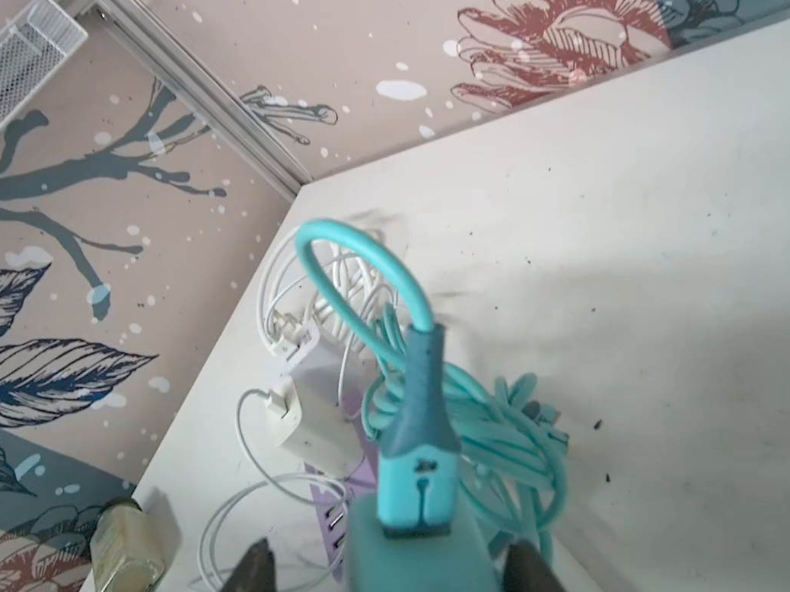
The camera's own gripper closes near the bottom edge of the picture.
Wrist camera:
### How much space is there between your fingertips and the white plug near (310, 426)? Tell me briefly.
Something like 226 mm.

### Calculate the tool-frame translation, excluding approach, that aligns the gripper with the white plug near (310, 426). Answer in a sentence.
Move the gripper 49 mm to the left and 129 mm down.

